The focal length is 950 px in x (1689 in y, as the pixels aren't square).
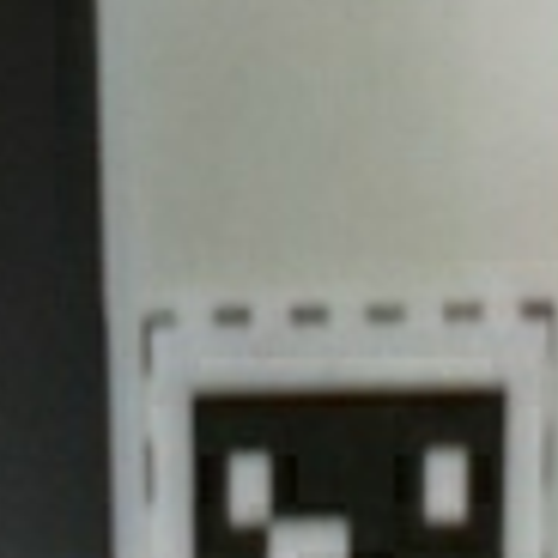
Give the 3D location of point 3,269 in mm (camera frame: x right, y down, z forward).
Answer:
(-26, 0, 90)

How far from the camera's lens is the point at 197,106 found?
53 mm

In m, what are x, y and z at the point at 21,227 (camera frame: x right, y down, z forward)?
(-0.024, -0.003, 0.090)

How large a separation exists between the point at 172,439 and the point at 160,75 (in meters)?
0.012

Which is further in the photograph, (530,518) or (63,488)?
(63,488)

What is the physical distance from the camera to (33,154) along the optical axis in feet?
0.291

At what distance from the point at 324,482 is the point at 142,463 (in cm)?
1.1

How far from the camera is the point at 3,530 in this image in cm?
9.4

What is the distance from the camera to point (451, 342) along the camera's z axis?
2.20 inches

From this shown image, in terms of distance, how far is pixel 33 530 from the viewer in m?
0.094

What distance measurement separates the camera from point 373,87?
5.4 centimetres

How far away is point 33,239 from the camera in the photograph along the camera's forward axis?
0.090 meters

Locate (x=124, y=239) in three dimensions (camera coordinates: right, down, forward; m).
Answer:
(-0.009, -0.001, 0.055)

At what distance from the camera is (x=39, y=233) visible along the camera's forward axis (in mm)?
90

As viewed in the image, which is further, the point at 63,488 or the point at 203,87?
the point at 63,488

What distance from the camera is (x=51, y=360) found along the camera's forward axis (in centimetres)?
9.2

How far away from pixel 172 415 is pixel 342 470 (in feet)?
0.033

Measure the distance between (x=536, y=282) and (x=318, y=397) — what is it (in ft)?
0.043

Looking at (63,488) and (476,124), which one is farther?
(63,488)
